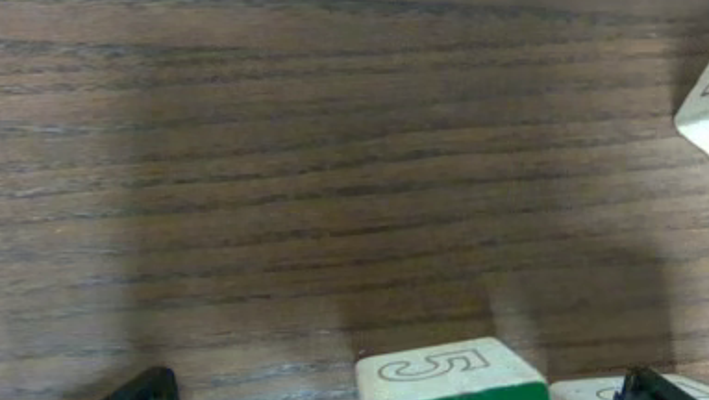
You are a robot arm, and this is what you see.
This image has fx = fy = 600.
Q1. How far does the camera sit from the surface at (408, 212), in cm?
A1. About 12.5 centimetres

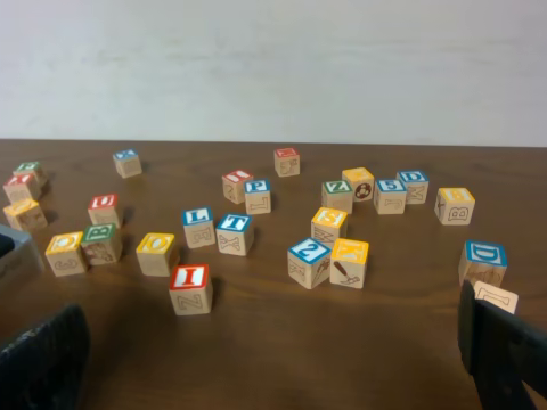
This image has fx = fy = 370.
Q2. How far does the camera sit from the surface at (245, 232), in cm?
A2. About 36.5 centimetres

